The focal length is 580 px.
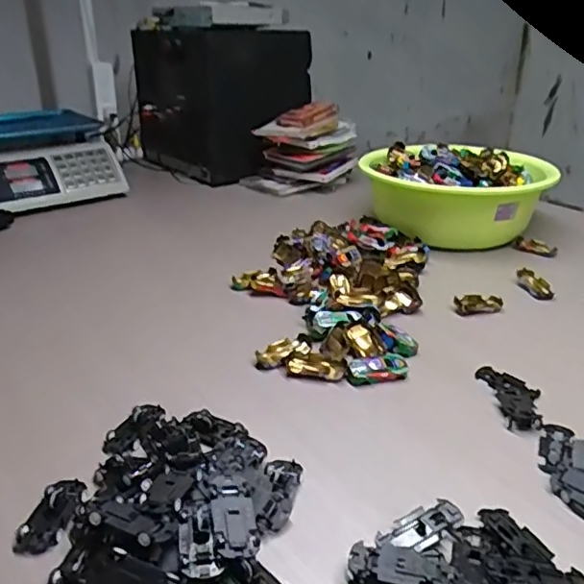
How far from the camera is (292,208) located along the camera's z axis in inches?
48.73

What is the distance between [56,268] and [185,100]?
0.462m

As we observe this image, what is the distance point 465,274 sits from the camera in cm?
84.4

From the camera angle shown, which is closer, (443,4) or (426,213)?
(426,213)

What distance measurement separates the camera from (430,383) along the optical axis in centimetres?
59.2

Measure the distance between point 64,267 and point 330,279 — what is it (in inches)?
24.13

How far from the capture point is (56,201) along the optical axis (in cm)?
112.8

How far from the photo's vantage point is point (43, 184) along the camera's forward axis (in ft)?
3.616

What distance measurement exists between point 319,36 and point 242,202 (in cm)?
122.0

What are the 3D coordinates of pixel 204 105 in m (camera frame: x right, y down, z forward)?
(-0.187, -0.398, 1.237)

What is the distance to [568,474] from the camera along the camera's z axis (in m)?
0.458

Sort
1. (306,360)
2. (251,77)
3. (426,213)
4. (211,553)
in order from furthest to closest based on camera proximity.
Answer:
(251,77) → (426,213) → (306,360) → (211,553)

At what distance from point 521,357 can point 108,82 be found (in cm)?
112.3

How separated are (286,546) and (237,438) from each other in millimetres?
109

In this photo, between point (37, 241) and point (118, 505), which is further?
point (37, 241)

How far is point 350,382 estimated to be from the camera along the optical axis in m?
0.596

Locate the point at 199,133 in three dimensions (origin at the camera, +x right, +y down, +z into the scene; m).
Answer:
(-0.202, -0.346, 1.262)

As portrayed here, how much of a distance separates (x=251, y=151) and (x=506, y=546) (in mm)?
1034

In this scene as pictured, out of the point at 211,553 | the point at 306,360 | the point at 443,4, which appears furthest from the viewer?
the point at 443,4

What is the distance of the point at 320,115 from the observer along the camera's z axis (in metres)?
1.181

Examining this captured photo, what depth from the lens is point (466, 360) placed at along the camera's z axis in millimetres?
633

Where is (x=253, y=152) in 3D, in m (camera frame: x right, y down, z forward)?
(-0.086, -0.309, 1.282)
